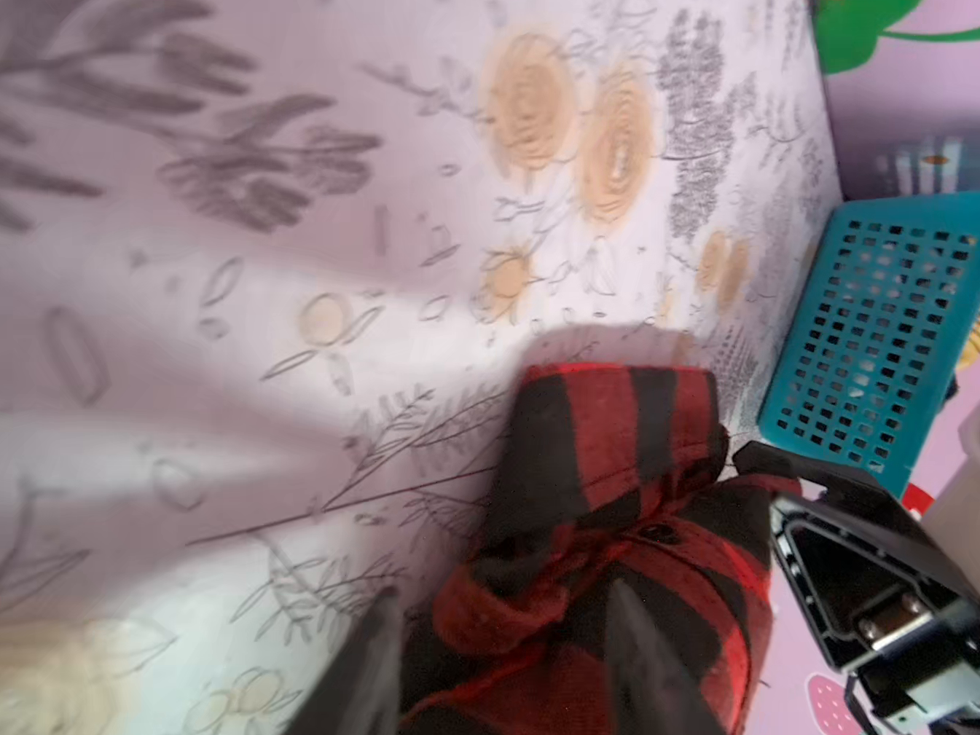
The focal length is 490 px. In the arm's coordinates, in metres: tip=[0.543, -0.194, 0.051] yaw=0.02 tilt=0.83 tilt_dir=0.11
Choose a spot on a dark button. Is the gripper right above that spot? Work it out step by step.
Dark button: pixel (659, 532)
Spot straight below the gripper: (403, 515)
Error right in the image ~ 0.089 m
Error up in the image ~ -0.054 m
Image right, in the arm's axes = (cos(yaw), sin(yaw)) = (cos(0.02), sin(0.02)) = (1.000, 0.020)
Image up, in the arm's axes = (-sin(yaw), cos(yaw)) = (-0.020, 1.000)
Move = error right * image right + error up * image up = 0.089 * (1.000, 0.020) + (-0.054) * (-0.020, 1.000) = (0.090, -0.052) m
Target = tip + move = (0.543, -0.194) + (0.090, -0.052) = (0.633, -0.246) m
Distance to move = sqrt(0.090**2 + (-0.052)**2) = 0.104 m
Lined up (within 0.02 m)? 0.104 >= 0.02, so no
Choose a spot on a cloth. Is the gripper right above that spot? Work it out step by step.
Cloth: pixel (610, 505)
Spot straight below the gripper: (403, 515)
Error right in the image ~ 0.069 m
Error up in the image ~ -0.034 m (as if seen from straight overhead; perspective puts the point's pixel above the landing spot)
Image right, in the arm's axes = (cos(yaw), sin(yaw)) = (cos(0.02), sin(0.02)) = (1.000, 0.020)
Image up, in the arm's axes = (-sin(yaw), cos(yaw)) = (-0.020, 1.000)
Move = error right * image right + error up * image up = 0.069 * (1.000, 0.020) + (-0.034) * (-0.020, 1.000) = (0.070, -0.033) m
Target = tip + move = (0.543, -0.194) + (0.070, -0.033) = (0.613, -0.227) m
Distance to move = sqrt(0.070**2 + (-0.033)**2) = 0.077 m
Lined up (within 0.02 m)? 0.077 >= 0.02, so no
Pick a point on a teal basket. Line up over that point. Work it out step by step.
Teal basket: pixel (907, 259)
Spot straight below the gripper: (403, 515)
Error right in the image ~ 0.398 m
Error up in the image ~ -0.015 m (as if seen from straight overhead; perspective puts the point's pixel above the landing spot)
Image right, in the arm's axes = (cos(yaw), sin(yaw)) = (cos(0.02), sin(0.02)) = (1.000, 0.020)
Image up, in the arm's axes = (-sin(yaw), cos(yaw)) = (-0.020, 1.000)
Move = error right * image right + error up * image up = 0.398 * (1.000, 0.020) + (-0.015) * (-0.020, 1.000) = (0.398, -0.007) m
Target = tip + move = (0.543, -0.194) + (0.398, -0.007) = (0.941, -0.201) m
Distance to move = sqrt(0.398**2 + (-0.007)**2) = 0.398 m
Already lined up (within 0.02 m)? 0.398 >= 0.02, so no
